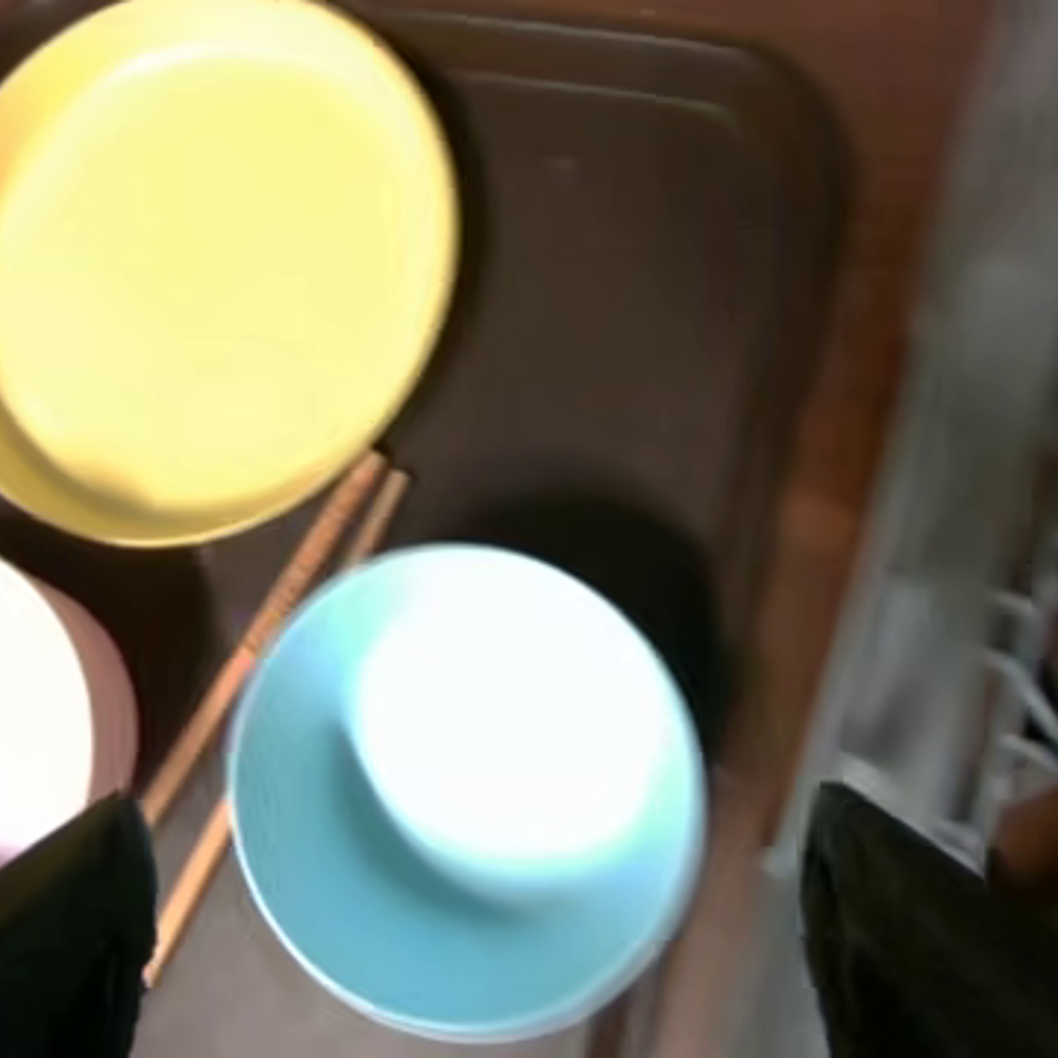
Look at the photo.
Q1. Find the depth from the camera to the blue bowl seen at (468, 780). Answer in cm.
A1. 27.8

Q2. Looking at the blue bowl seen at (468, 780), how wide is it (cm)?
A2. 11.9

